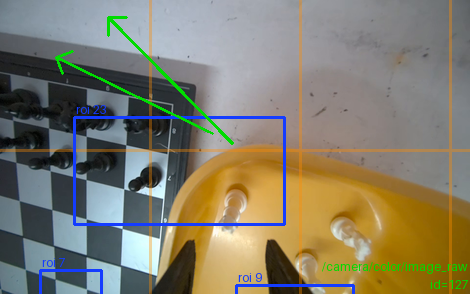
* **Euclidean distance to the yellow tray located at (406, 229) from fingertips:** 12.4 cm
